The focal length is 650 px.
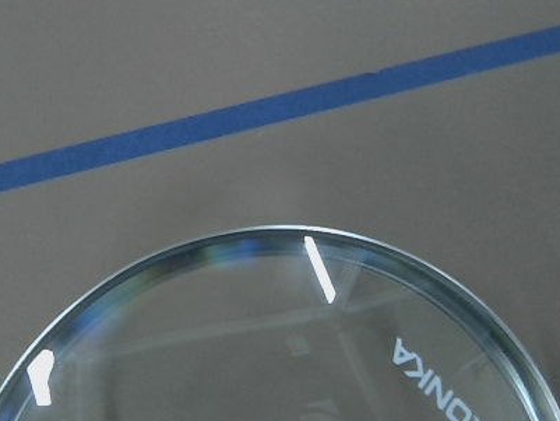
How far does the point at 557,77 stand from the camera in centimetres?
24.5

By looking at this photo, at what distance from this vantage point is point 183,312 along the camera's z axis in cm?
21.9

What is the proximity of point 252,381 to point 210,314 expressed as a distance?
0.03 meters

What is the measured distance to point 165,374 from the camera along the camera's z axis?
0.22 meters

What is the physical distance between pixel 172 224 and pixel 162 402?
60 mm

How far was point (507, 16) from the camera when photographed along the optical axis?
24.5cm

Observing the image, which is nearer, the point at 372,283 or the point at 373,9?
the point at 372,283

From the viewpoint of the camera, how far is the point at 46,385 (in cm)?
21.0

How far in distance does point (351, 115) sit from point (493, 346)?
3.67 inches

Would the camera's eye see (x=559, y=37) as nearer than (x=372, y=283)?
No

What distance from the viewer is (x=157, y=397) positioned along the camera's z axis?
0.710 ft

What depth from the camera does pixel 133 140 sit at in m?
0.23

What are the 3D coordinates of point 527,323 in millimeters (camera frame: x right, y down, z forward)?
(89, 41, 237)

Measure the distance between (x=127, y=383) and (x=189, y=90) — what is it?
0.10 metres

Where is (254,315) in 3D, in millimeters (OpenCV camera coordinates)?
(-9, 35, 220)

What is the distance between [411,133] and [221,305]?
0.305ft

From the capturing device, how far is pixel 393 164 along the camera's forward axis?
0.24 m

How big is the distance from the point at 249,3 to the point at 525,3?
105 mm

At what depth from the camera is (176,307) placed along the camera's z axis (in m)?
0.22

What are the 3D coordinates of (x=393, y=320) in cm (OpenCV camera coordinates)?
(3.8, 3.7, 22.0)
